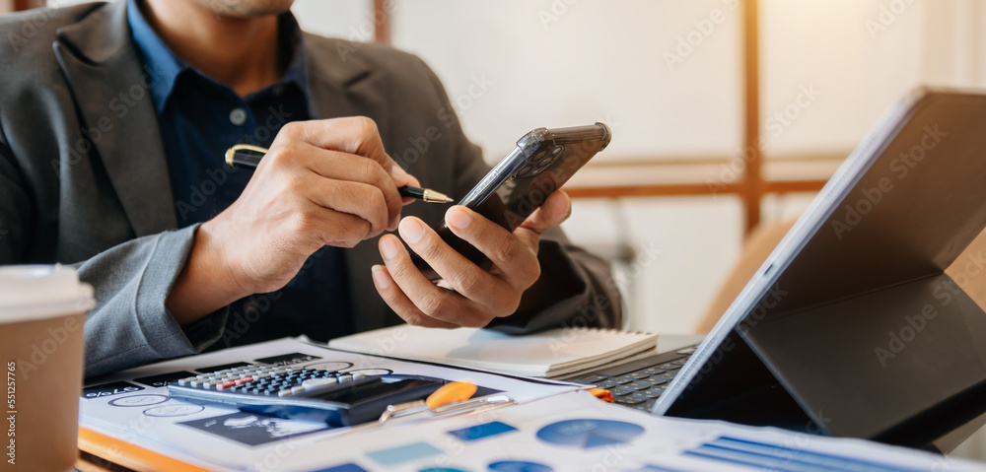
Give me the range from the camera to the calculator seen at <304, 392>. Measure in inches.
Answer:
around 21 inches
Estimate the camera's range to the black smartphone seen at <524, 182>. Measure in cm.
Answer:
around 64 centimeters
